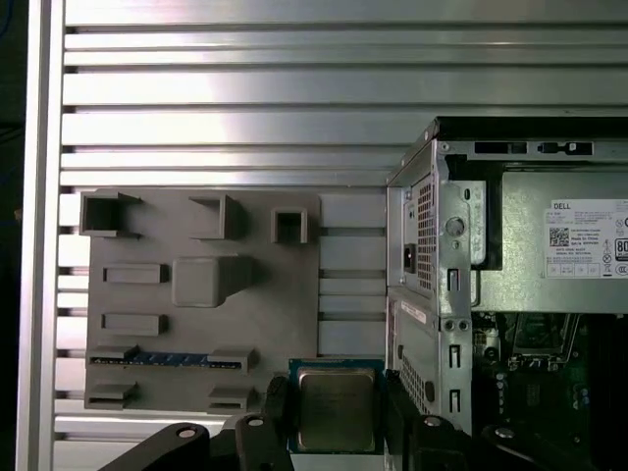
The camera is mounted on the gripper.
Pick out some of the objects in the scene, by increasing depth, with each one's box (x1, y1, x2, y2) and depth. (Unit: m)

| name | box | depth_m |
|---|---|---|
| silver power supply unit | [387, 118, 628, 453] | 0.207 |
| blue RAM stick | [90, 351, 242, 370] | 0.347 |

